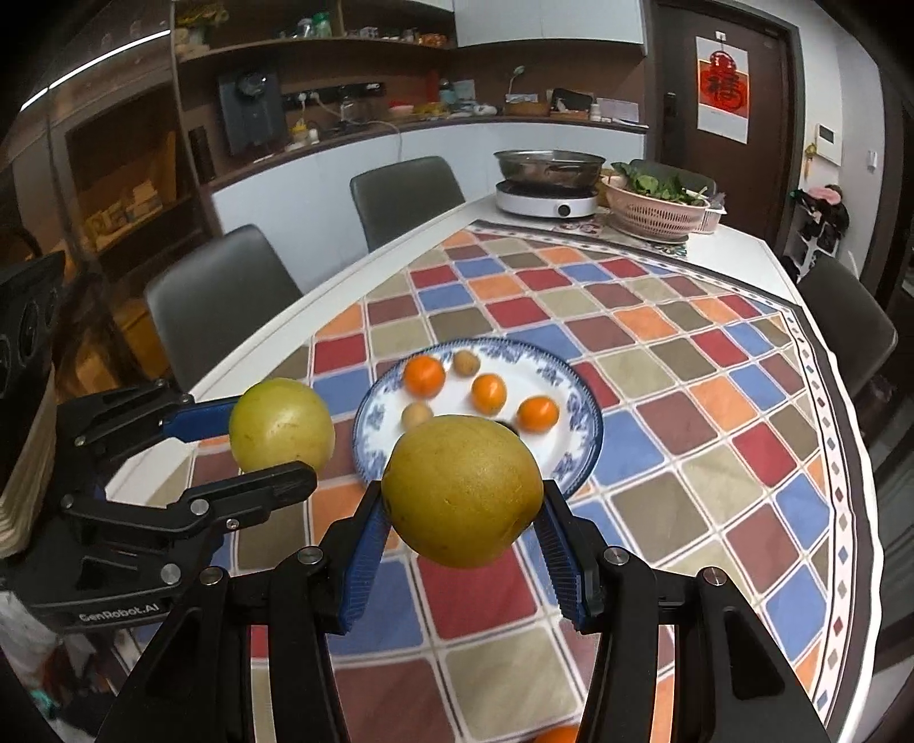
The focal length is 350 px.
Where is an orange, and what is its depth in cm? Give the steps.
Position in the image: (490, 393)
Opposite edges: (471, 394), (506, 394)
Size in pixels = 506 - 471 = 35 px
Actual size ≈ 3.1 cm
Depth = focal length × actual size / size in pixels = 350 × 3.1 / 35 = 31.0 cm
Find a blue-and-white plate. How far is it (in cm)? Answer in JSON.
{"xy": [566, 452], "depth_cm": 27.2}
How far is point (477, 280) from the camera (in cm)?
51.0
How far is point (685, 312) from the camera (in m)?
0.42
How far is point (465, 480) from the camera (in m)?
0.09
